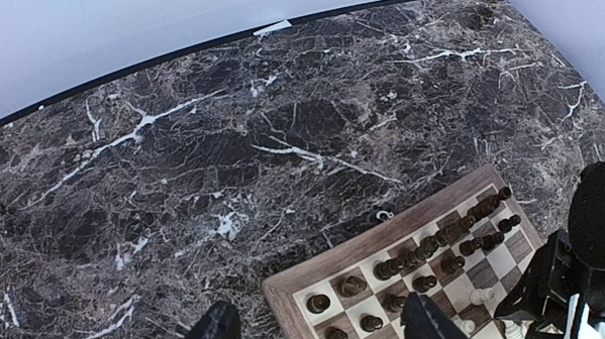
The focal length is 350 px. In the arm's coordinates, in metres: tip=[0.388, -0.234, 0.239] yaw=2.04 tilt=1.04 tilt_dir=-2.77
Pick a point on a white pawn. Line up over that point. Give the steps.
White pawn: pixel (483, 296)
Where the gripper would land: (283, 334)
Error right in the image ~ 0.189 m
Error up in the image ~ 0.023 m
Image right, in the arm's axes = (cos(yaw), sin(yaw)) = (cos(2.04), sin(2.04)) = (-0.452, 0.892)
Image up, in the arm's axes = (-sin(yaw), cos(yaw)) = (-0.892, -0.452)
Move = error right * image right + error up * image up = 0.189 * (-0.452, 0.892) + 0.023 * (-0.892, -0.452) = (-0.106, 0.158) m
New position = tip + move = (0.388, -0.234) + (-0.106, 0.158) = (0.282, -0.076) m
Length of the move = sqrt((-0.106)**2 + 0.158**2) = 0.190 m
Lined up before the move (within 0.02 m)? 0.190 >= 0.02, so no
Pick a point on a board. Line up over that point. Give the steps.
Board: pixel (497, 268)
Where the gripper would land: (283, 334)
Error right in the image ~ 0.215 m
Error up in the image ~ 0.050 m
Image right, in the arm's axes = (cos(yaw), sin(yaw)) = (cos(2.04), sin(2.04)) = (-0.452, 0.892)
Image up, in the arm's axes = (-sin(yaw), cos(yaw)) = (-0.892, -0.452)
Move = error right * image right + error up * image up = 0.215 * (-0.452, 0.892) + 0.050 * (-0.892, -0.452) = (-0.142, 0.169) m
New position = tip + move = (0.388, -0.234) + (-0.142, 0.169) = (0.246, -0.065) m
Length of the move = sqrt((-0.142)**2 + 0.169**2) = 0.221 m
Lined up before the move (within 0.02 m)? 0.221 >= 0.02, so no
